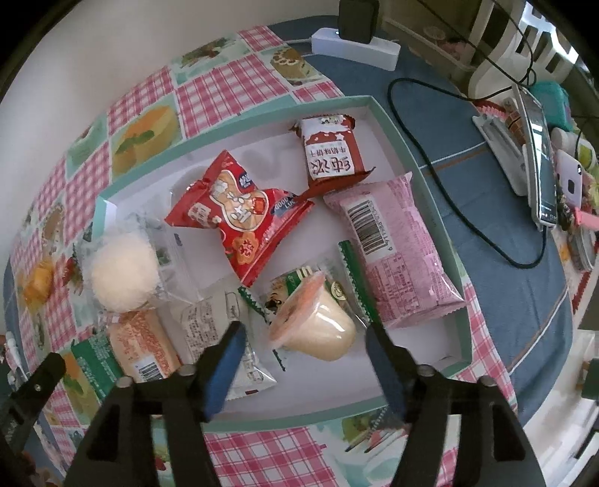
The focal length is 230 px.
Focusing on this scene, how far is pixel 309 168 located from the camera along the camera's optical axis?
0.149 meters

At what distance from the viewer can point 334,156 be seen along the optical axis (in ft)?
0.483

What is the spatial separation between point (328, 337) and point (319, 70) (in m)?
0.278

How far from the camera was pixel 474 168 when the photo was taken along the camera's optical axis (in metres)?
0.168

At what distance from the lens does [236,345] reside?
0.093 m

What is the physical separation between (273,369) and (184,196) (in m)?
0.136

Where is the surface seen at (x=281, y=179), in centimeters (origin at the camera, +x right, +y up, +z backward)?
(-1.7, 6.7, -17.4)

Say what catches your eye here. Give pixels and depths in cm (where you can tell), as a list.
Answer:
- red packet (239, 216): 13.1 cm
- white power strip (355, 49)
- looping black cable (428, 160)
- stand (508, 159)
- jelly cup (315, 326): 9.4 cm
- brown biscuit packet (328, 150): 14.9 cm

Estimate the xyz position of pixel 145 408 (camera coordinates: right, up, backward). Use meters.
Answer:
(-0.053, -0.049, -0.053)

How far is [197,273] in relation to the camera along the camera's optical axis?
0.166m

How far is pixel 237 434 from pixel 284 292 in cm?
12.8

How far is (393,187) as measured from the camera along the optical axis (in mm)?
130

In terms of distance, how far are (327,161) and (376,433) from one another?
0.203m

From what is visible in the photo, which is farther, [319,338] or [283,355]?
[283,355]

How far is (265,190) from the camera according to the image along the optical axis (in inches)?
5.69

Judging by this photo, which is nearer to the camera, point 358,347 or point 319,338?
point 319,338

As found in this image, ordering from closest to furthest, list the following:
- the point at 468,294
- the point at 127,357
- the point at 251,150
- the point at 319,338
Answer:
the point at 319,338 < the point at 127,357 < the point at 468,294 < the point at 251,150

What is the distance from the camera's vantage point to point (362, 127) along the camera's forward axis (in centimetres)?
17.7
